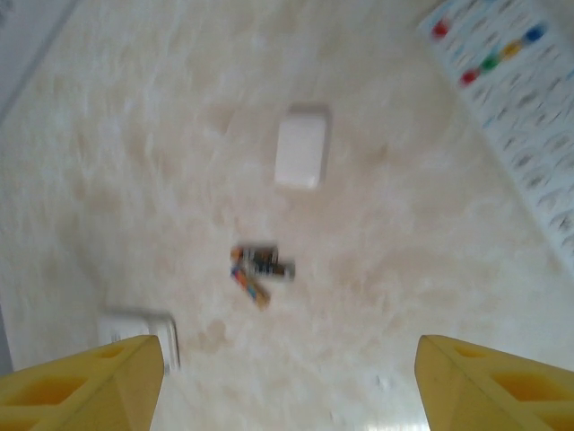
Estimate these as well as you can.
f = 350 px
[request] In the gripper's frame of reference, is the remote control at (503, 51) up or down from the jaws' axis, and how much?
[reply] Up: 7.2 cm
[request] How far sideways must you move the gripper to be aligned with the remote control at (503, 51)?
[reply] Right: 10.8 cm
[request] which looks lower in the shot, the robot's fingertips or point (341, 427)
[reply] Point (341, 427)
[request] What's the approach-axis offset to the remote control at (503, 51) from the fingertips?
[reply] 12.4 cm
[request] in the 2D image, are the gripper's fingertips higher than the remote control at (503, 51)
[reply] No
